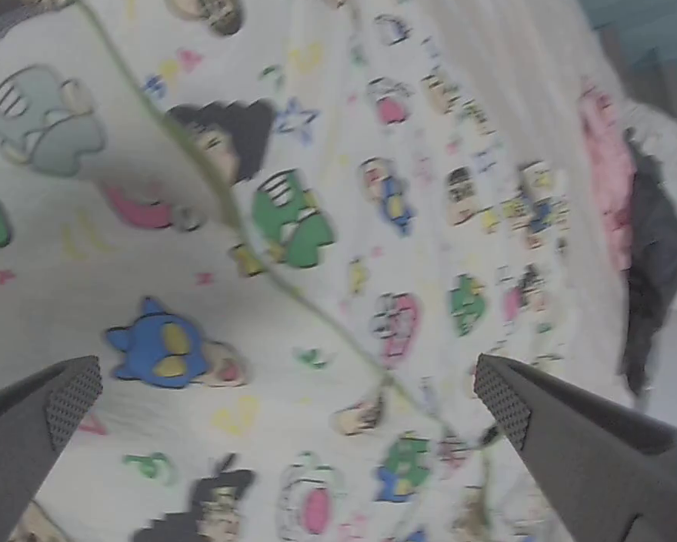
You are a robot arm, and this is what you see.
the point at [341, 80] vs the point at [473, 55] nearer:
point at [341, 80]
depth of the point at [205, 488] (millimetres):
166
larger camera distance the point at [347, 298] or the point at [258, 168]:
point at [347, 298]
the point at [473, 55] → the point at [258, 168] length (millimetres):
303
closest to lens, the point at [401, 523] or the point at [250, 154]:
point at [250, 154]
true distance the point at [401, 523] to the point at [347, 298] (millimetres):
169
point-to-point distance the point at [250, 154]–the point at [205, 488] (millimetres):
150
